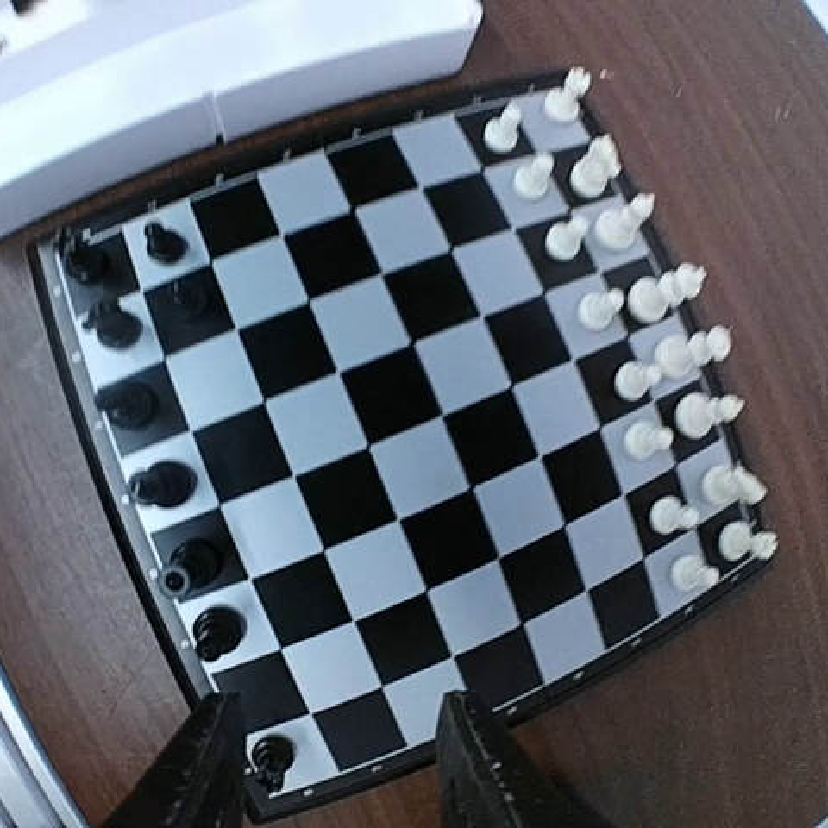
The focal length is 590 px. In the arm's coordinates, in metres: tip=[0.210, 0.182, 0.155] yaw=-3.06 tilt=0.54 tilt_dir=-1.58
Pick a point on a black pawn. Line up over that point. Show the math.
Black pawn: at (218, 628)
Where the gripper would land: (323, 591)
Offset right in the image ~ -0.041 m
Offset up in the image ~ -0.014 m
Image right, in the arm's axes = (cos(yaw), sin(yaw)) = (cos(-3.06), sin(-3.06)) = (-0.997, -0.082)
Image up, in the arm's axes = (-sin(yaw), cos(yaw)) = (0.082, -0.997)
Move = offset right * image right + offset up * image up = -0.041 * (-0.997, -0.082) + (-0.014) * (0.082, -0.997) = (0.040, 0.017) m
Goal = tip + move = (0.210, 0.182) + (0.040, 0.017) = (0.250, 0.199) m
Distance to move = sqrt(0.040**2 + 0.017**2) = 0.043 m
Already lined up (within 0.02 m)? 0.043 >= 0.02, so no
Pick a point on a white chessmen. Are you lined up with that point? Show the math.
White chessmen: at (563, 102)
Where the gripper would land: (323, 591)
Offset right in the image ~ 0.119 m
Offset up in the image ~ 0.219 m
Image right, in the arm's axes = (cos(yaw), sin(yaw)) = (cos(-3.06), sin(-3.06)) = (-0.997, -0.082)
Image up, in the arm's axes = (-sin(yaw), cos(yaw)) = (0.082, -0.997)
Move = offset right * image right + offset up * image up = 0.119 * (-0.997, -0.082) + 0.219 * (0.082, -0.997) = (-0.101, -0.228) m
Goal = tip + move = (0.210, 0.182) + (-0.101, -0.228) = (0.109, -0.046) m
Distance to move = sqrt((-0.101)**2 + (-0.228)**2) = 0.249 m
Lined up (within 0.02 m)? 0.249 >= 0.02, so no
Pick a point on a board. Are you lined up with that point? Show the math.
Board: at (390, 409)
Where the gripper would land: (323, 591)
Offset right in the image ~ 0.028 m
Offset up in the image ~ 0.071 m
Image right, in the arm's axes = (cos(yaw), sin(yaw)) = (cos(-3.06), sin(-3.06)) = (-0.997, -0.082)
Image up, in the arm's axes = (-sin(yaw), cos(yaw)) = (0.082, -0.997)
Move = offset right * image right + offset up * image up = 0.028 * (-0.997, -0.082) + 0.071 * (0.082, -0.997) = (-0.022, -0.073) m
Goal = tip + move = (0.210, 0.182) + (-0.022, -0.073) = (0.188, 0.109) m
Distance to move = sqrt((-0.022)**2 + (-0.073)**2) = 0.076 m
Lined up (within 0.02 m)? 0.076 >= 0.02, so no
